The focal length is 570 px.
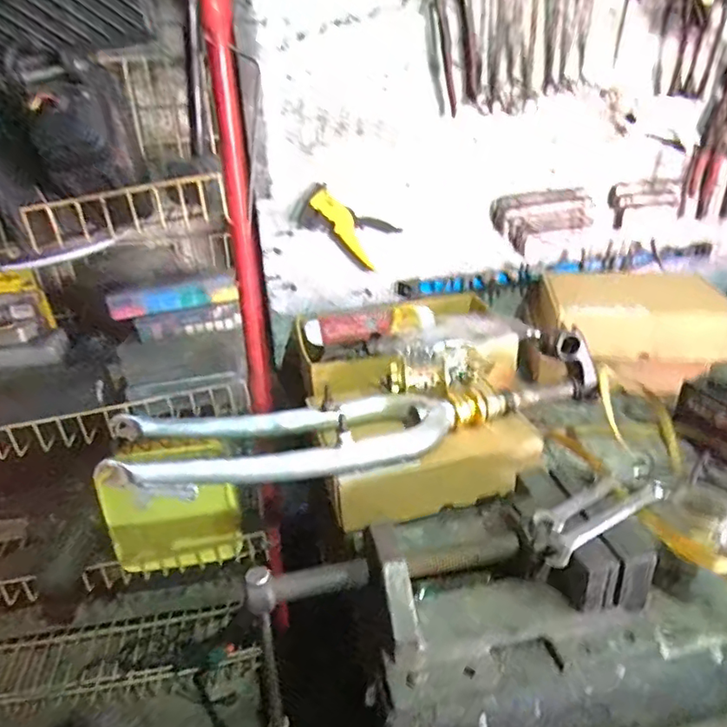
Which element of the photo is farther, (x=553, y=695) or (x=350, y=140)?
(x=350, y=140)

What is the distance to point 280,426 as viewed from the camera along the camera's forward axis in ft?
2.458

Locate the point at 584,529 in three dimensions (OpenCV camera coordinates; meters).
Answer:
(0.209, 0.157, 0.543)

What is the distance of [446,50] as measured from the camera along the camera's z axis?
0.883 meters

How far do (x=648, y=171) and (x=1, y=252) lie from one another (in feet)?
3.390

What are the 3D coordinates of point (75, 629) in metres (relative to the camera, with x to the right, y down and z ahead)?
(-0.576, 0.531, 1.149)

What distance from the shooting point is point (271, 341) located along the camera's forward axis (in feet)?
3.387

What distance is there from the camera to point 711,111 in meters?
1.007

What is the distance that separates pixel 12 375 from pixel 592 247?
1008 mm

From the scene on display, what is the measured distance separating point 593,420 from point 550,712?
0.478 m

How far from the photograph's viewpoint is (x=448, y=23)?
866 millimetres

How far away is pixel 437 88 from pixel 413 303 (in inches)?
13.75

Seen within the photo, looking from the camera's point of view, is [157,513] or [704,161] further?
[704,161]

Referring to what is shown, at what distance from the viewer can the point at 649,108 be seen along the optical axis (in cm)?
99.3

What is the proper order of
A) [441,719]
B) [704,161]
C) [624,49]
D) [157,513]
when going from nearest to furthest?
[441,719] < [157,513] < [624,49] < [704,161]

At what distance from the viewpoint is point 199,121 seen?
0.843 metres

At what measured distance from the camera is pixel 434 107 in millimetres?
924

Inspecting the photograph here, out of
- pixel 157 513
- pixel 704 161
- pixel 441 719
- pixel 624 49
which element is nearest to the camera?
pixel 441 719

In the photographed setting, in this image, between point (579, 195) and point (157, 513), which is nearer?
point (157, 513)

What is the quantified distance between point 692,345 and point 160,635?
1.100 metres

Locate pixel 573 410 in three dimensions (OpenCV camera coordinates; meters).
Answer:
(0.328, 0.074, 0.896)

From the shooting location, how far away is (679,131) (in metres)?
1.016

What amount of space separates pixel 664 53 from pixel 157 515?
3.613ft
